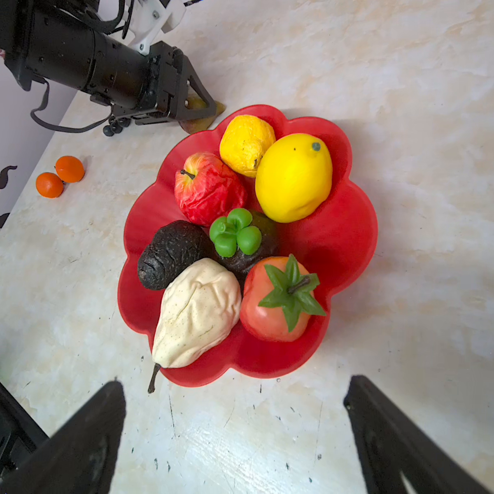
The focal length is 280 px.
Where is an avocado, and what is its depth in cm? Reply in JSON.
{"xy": [181, 244], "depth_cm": 26.1}
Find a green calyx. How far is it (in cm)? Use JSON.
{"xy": [294, 285], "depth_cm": 19.0}
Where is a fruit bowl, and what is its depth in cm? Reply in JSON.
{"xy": [332, 241], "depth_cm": 23.7}
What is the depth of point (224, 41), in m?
0.459
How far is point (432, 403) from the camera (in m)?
0.188
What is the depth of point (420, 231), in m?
0.228
